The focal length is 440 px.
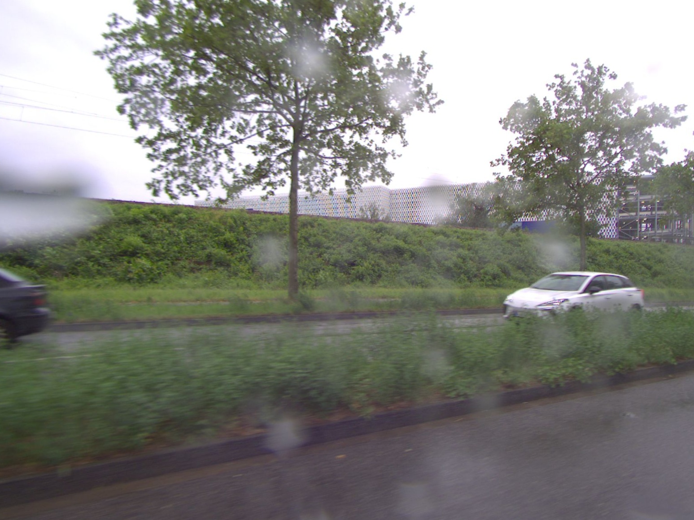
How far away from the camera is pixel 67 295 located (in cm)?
784

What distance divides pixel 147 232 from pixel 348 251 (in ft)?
42.3

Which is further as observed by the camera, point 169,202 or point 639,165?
point 169,202

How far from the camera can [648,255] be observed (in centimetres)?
4789

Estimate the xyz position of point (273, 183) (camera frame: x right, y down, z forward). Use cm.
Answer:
(-282, -283, 1729)

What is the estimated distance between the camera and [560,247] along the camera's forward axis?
43347mm

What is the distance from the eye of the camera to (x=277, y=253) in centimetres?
2936

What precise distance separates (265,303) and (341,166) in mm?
6934

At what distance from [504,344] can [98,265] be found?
2392 centimetres

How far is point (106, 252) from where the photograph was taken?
25.1 meters

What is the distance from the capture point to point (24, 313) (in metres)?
7.56

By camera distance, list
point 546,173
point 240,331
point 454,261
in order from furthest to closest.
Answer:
point 454,261
point 546,173
point 240,331

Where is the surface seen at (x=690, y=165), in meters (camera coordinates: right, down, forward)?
(21.62, -5.74, 26.68)

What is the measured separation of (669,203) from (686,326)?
27508 mm

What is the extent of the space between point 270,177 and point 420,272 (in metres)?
16.5

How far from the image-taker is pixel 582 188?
20.4 meters

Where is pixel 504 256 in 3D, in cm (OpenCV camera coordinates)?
(1409, -32, 3869)

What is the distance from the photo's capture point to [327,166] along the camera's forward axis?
16.6 meters

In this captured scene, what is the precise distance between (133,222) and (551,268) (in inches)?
1344

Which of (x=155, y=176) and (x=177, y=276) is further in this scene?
(x=177, y=276)

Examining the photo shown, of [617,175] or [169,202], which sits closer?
[617,175]

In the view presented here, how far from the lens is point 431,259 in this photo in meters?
34.1

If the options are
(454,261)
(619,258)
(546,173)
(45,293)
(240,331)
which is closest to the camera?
(240,331)
